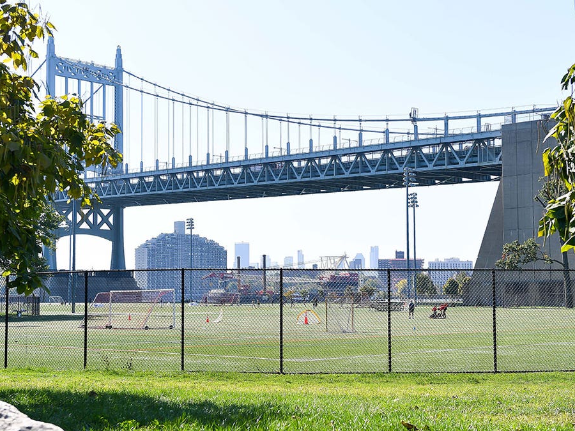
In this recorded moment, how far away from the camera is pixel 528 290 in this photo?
6217cm

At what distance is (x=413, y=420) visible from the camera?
7.01 m

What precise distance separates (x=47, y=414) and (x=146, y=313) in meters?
36.0

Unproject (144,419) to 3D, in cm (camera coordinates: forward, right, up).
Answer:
(717, -131, -188)

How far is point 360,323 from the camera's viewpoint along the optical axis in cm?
4039

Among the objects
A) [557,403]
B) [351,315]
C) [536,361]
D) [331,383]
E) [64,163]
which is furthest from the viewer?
[351,315]

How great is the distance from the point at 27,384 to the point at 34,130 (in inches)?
224

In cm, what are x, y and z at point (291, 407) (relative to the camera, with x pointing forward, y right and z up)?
(786, 4, -193)

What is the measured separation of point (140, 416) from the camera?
7.33 m

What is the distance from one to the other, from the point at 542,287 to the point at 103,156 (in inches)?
2295

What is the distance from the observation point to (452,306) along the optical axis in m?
43.7

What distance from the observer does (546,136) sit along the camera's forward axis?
18.9ft

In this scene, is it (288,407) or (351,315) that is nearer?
(288,407)

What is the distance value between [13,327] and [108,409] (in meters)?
29.7

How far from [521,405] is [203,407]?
12.4 ft

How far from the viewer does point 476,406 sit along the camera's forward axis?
884 centimetres

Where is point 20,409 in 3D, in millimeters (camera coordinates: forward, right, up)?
(7720, -2636, -1920)

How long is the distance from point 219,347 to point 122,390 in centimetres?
1517

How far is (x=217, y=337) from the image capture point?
30.2 m

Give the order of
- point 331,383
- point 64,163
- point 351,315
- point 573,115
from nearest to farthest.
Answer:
point 573,115 → point 64,163 → point 331,383 → point 351,315

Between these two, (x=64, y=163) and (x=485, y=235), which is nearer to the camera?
(x=64, y=163)

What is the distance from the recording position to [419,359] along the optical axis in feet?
65.9

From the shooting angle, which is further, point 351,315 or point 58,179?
point 351,315
